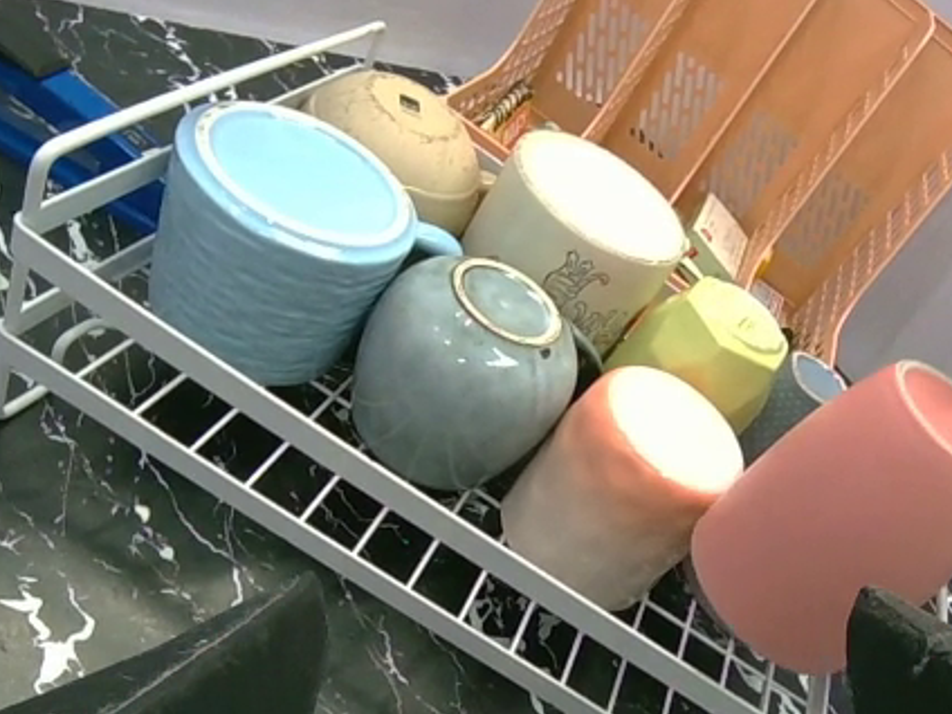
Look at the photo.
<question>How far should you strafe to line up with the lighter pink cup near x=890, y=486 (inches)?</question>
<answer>3.8in right</answer>
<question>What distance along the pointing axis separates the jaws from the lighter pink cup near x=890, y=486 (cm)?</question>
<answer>about 10.3cm</answer>
